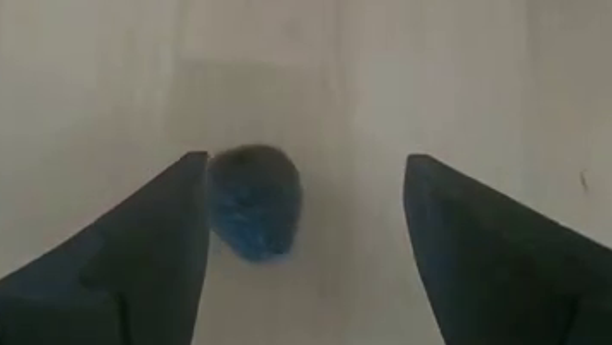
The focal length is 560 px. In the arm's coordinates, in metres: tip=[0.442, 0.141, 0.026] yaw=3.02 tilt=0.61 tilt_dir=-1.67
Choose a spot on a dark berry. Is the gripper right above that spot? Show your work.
Dark berry: at (254, 199)
Going straight down, the gripper lands at: (306, 202)
Gap right in the image ≈ -0.012 m
Gap up in the image ≈ 0.001 m
Image right, in the arm's axes = (cos(yaw), sin(yaw)) = (cos(3.02), sin(3.02)) = (-0.993, 0.121)
Image up, in the arm's axes = (-sin(yaw), cos(yaw)) = (-0.121, -0.993)
Move = gap right * image right + gap up * image up = -0.012 * (-0.993, 0.121) + 0.001 * (-0.121, -0.993) = (0.012, -0.002) m
Target = tip + move = (0.442, 0.141) + (0.012, -0.002) = (0.454, 0.139) m
Length of the move = sqrt(0.012^2 + (-0.002)^2) = 0.012 m
Lined up (within 0.02 m)? 0.012 < 0.02, so yes
